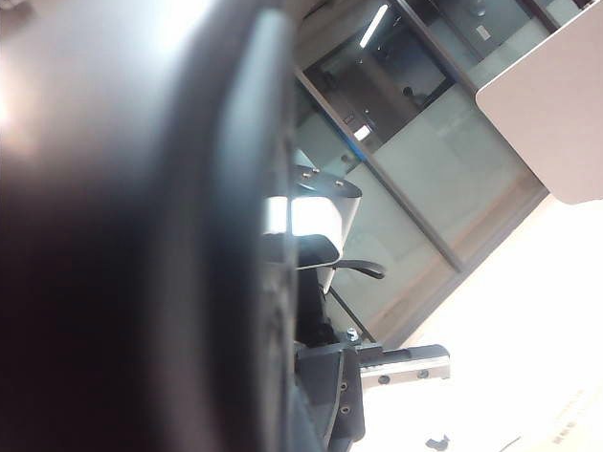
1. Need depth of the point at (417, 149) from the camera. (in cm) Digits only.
338.3
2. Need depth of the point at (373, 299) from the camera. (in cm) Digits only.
323.1
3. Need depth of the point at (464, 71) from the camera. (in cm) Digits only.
337.8
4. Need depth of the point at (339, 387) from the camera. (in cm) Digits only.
21.3
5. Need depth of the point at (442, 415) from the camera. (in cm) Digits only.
64.7
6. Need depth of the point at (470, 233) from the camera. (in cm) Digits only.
339.7
